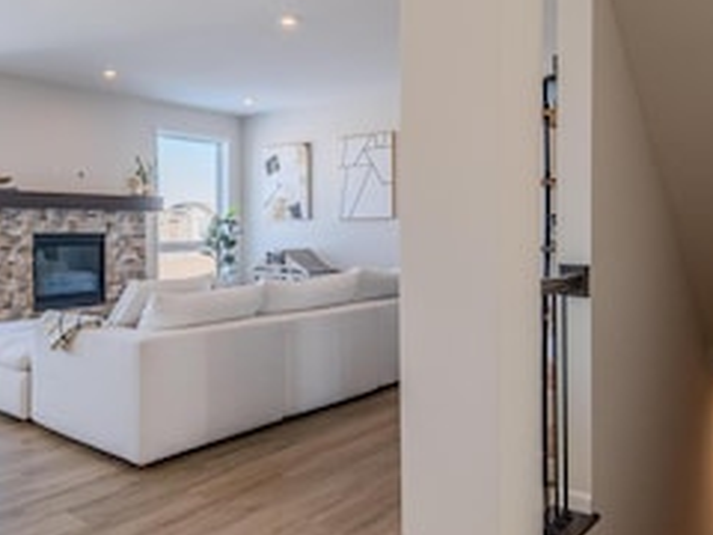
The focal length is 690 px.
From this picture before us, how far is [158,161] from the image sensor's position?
299 inches

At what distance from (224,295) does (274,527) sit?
1.28 m

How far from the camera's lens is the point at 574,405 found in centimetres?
289

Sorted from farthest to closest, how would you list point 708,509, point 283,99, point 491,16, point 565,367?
point 283,99
point 708,509
point 565,367
point 491,16

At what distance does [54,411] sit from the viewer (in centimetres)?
324

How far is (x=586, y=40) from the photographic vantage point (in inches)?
112

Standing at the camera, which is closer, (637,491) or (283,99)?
(637,491)

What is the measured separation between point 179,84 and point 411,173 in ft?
17.1

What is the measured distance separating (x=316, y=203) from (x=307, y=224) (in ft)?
0.89

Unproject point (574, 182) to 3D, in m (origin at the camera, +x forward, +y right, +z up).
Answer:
(2.83, 0.79, 0.34)

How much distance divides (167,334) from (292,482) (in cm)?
83

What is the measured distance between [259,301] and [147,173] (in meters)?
4.27

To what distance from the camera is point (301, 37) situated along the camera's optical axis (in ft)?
16.8

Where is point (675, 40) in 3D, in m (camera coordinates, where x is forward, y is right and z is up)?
(3.16, 1.29, 0.98)

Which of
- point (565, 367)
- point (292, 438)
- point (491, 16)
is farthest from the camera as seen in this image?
point (292, 438)

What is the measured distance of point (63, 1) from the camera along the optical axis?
4.04 meters

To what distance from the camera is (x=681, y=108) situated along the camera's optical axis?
345 centimetres

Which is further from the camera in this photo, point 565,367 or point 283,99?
point 283,99

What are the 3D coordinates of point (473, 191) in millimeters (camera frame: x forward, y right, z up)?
(1937, 287, 214)

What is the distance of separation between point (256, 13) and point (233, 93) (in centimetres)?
272

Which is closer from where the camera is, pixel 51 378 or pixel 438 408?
pixel 438 408

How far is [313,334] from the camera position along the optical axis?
12.6 ft

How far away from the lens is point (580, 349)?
2.86 m
